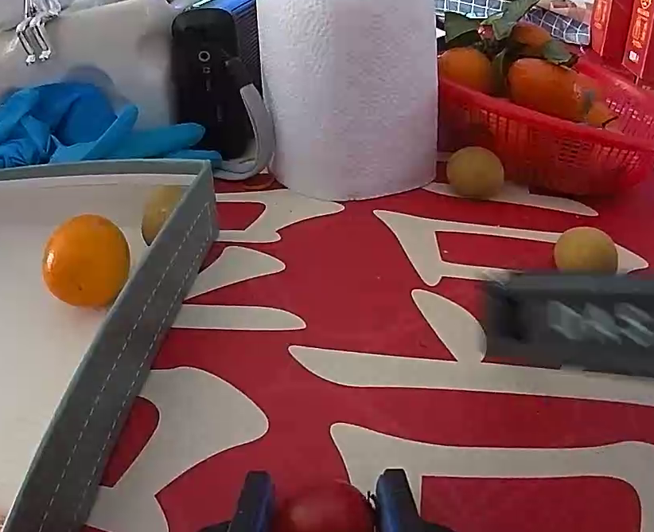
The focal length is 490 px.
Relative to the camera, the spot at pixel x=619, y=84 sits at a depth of 282 millimetres.
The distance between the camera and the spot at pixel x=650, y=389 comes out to 146 millimetres.
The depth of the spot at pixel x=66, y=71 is 229 millimetres.
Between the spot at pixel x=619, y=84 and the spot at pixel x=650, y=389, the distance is 237 millimetres.
